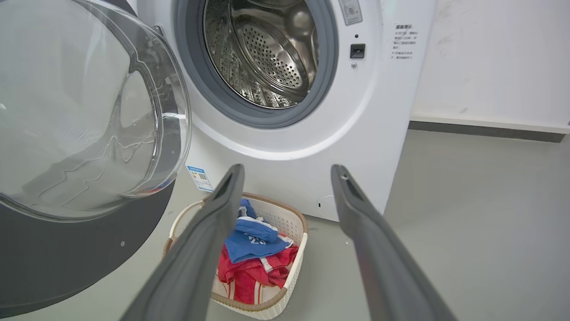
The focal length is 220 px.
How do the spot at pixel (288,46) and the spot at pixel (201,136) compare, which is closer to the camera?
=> spot at pixel (201,136)
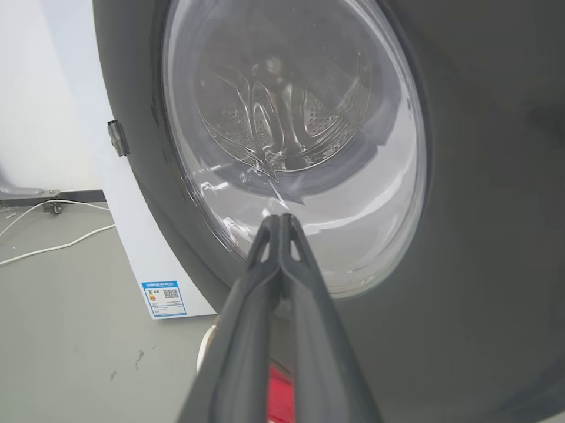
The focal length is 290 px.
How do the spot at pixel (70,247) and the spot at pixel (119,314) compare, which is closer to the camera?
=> spot at pixel (119,314)
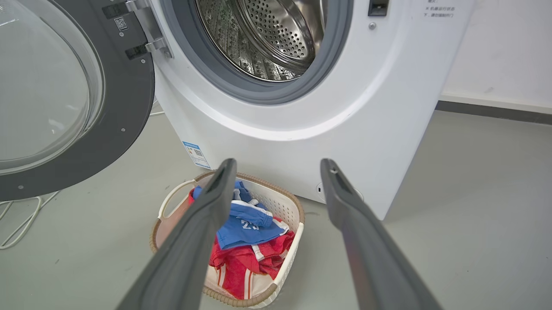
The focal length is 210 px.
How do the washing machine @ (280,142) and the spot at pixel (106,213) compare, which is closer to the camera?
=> washing machine @ (280,142)
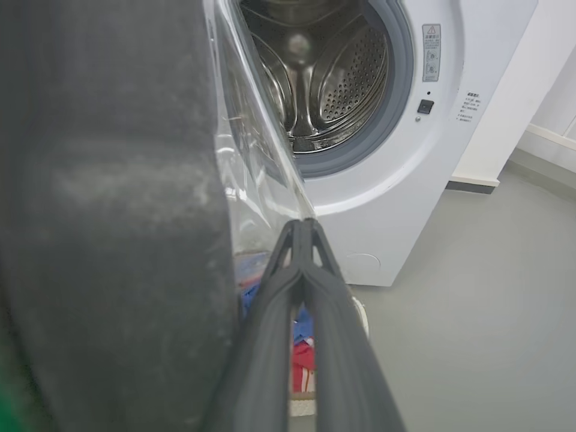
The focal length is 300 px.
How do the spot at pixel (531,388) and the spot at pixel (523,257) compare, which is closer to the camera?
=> spot at pixel (531,388)
